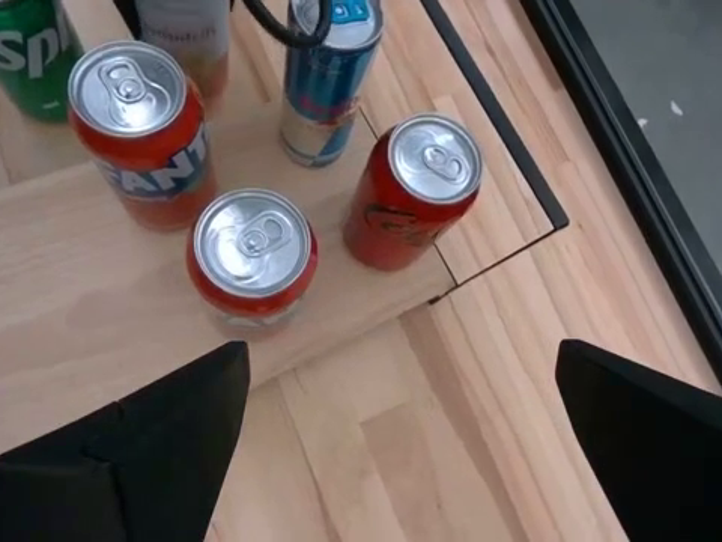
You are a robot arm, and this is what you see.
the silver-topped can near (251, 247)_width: 6.3 cm
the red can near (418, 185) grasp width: 5.9 cm
